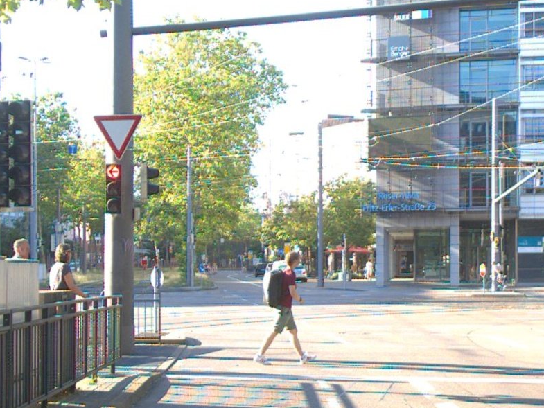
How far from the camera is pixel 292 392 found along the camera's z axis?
13.4 metres

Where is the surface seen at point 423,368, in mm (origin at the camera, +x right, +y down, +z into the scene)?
(2317, 2389, 16943)

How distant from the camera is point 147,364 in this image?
55.6 feet

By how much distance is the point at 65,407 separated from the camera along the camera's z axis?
1086cm

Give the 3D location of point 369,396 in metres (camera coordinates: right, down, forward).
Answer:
(1.14, 2.16, 13.04)

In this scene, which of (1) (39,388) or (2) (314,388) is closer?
(1) (39,388)

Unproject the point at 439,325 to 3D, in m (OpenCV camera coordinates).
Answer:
(4.33, 2.99, 28.63)

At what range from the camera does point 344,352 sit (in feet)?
64.6

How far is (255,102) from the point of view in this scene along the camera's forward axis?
258 feet

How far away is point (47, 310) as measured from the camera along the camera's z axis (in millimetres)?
10709

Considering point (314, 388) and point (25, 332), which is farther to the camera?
point (314, 388)

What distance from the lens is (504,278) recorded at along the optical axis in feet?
213

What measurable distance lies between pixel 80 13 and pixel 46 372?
10.8ft

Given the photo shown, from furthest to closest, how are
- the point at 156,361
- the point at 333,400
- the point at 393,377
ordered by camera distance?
the point at 156,361 > the point at 393,377 > the point at 333,400

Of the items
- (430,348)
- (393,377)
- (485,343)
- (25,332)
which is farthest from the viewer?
(485,343)

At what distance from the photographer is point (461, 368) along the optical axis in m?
17.0

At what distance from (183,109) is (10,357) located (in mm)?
69596

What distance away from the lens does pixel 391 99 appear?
252 feet

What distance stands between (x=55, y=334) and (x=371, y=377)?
556 cm

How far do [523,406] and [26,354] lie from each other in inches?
220

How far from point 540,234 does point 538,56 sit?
36.7ft

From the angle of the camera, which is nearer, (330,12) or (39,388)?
(39,388)

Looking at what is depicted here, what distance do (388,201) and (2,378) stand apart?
6704 cm
